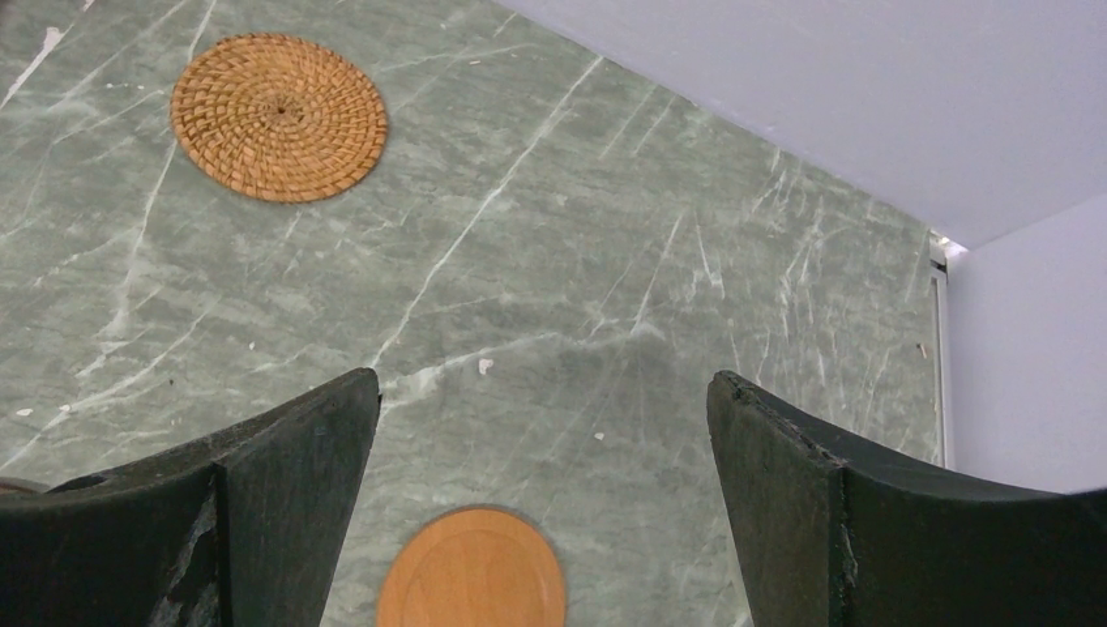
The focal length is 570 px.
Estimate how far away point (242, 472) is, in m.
0.087
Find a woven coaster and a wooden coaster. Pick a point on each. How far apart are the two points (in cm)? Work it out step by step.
Woven coaster: pixel (274, 107), depth ~ 31.0 cm
Wooden coaster: pixel (474, 575), depth ~ 27.3 cm
Difference across the image ~ 26.6 cm
Depth difference = 31.0 - 27.3 = 3.7 cm
Total distance = sqrt(difference across the image**2 + depth difference**2) = sqrt(26.6**2 + 3.7**2) = 26.9 cm
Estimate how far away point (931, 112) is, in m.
0.402
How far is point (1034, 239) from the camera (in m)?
0.466
